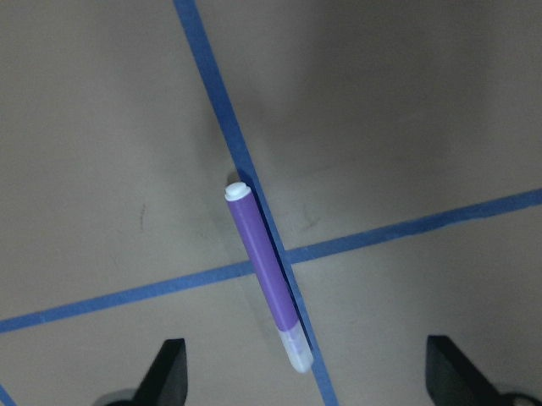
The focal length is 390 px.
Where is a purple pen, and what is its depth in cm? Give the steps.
Position in the image: (243, 207)
Endpoints: (259, 281), (281, 273)
Span in the image = sqrt((281 - 259)^2 + (281 - 273)^2) = 23 px
True span ≈ 1.3 cm
Distance = focal length * true span / span in the image = 390 * 1.3 / 23 = 22.0 cm
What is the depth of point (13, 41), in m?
0.18
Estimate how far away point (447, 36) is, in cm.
17.5
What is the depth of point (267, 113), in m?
0.19
